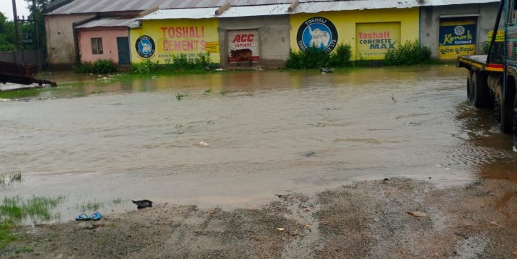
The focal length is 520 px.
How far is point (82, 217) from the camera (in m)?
5.332
